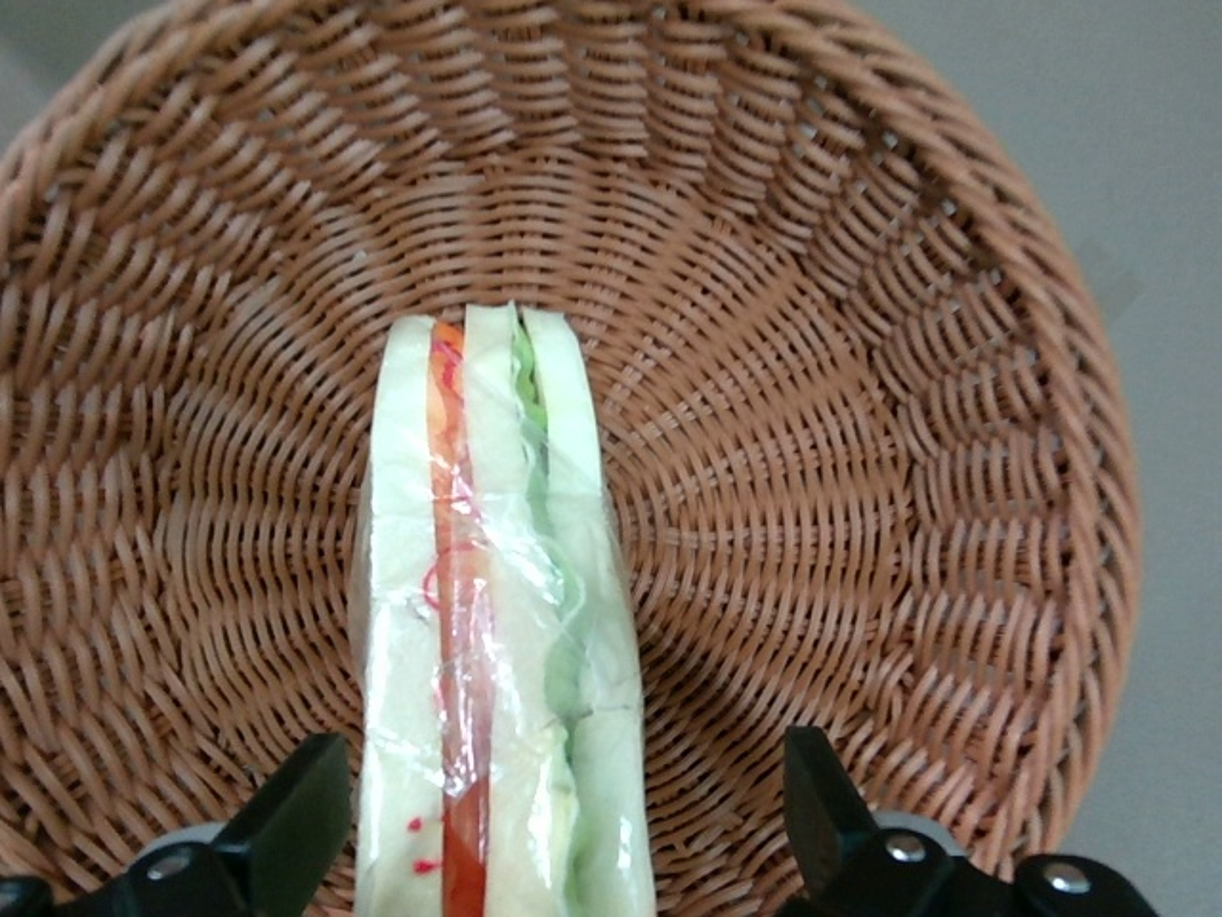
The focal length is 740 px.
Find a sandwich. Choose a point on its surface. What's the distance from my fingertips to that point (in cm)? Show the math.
Where the fingertips would meet: pixel (561, 707), depth: about 16.3 cm
Sandwich: pixel (501, 631), depth: about 13.4 cm
Ahead = object depth - fingertip depth = 13.4 - 16.3 = -2.9 cm
Right of the fingertips: about -0.9 cm
Down from the fingertips: about -2.3 cm
Distance = sqrt(ahead^2 + right^2 + down^2) = sqrt((-2.9)^2 + (-0.9)^2 + (-2.3)^2) = 3.8 cm
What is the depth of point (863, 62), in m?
0.165
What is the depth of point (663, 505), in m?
0.214
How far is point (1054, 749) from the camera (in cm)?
17.3
